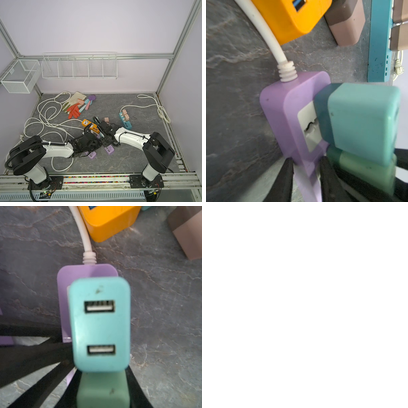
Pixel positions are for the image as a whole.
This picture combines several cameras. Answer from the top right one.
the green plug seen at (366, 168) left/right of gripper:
right
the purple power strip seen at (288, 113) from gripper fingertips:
5.1 cm
